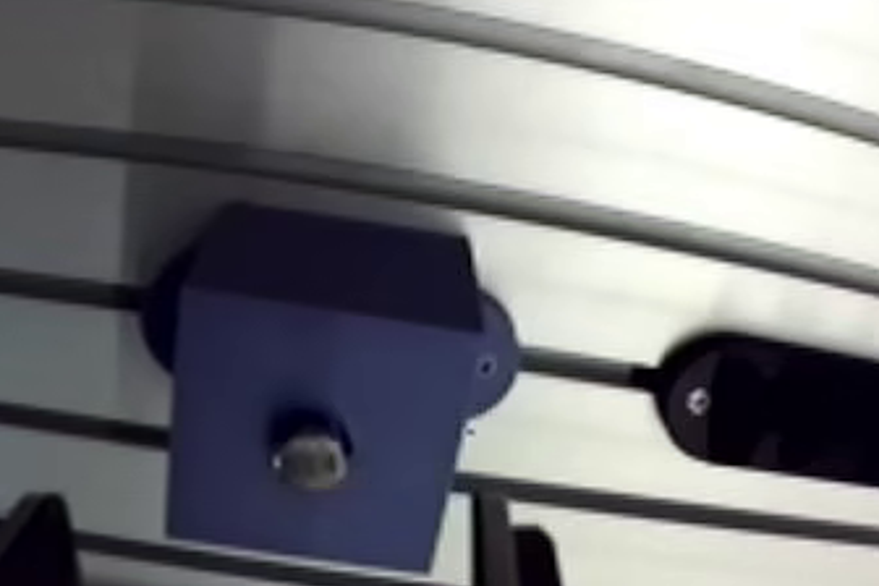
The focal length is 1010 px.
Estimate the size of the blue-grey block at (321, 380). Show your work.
Physical span ≈ 9.4 cm
Opposite edges: (297, 553), (344, 221)
Span in pixels = √((344 - 297)² + (553 - 221)²) = 335 px
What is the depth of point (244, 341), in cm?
23.9
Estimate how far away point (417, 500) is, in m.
0.262
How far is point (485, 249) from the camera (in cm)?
30.2
